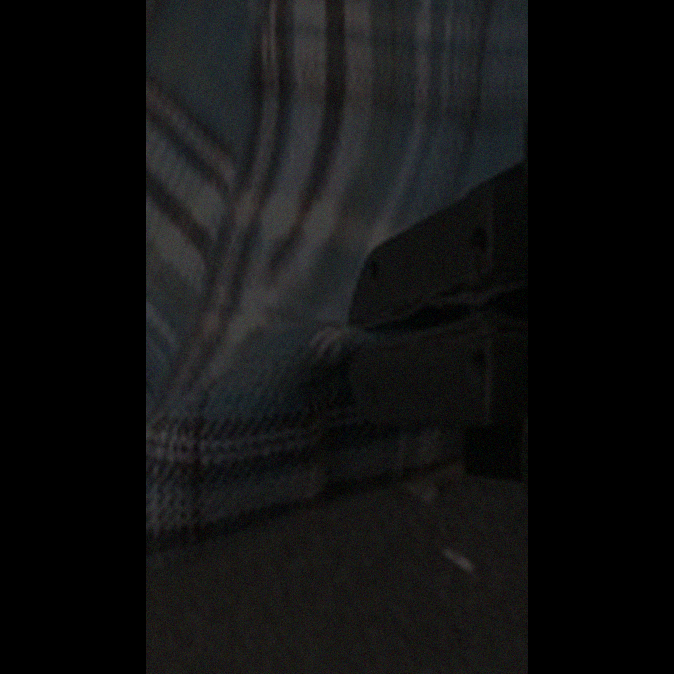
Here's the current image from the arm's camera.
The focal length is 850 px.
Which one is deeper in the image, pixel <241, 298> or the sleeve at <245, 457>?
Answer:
pixel <241, 298>
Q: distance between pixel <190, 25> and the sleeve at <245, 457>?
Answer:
about 9.8 cm
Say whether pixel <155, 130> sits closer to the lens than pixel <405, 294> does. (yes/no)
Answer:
no
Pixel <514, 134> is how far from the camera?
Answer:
about 13.2 cm
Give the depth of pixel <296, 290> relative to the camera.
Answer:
about 14.6 cm
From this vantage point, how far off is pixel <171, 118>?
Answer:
about 17.2 cm
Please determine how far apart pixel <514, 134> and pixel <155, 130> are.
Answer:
about 7.6 cm
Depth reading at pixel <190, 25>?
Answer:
about 16.8 cm
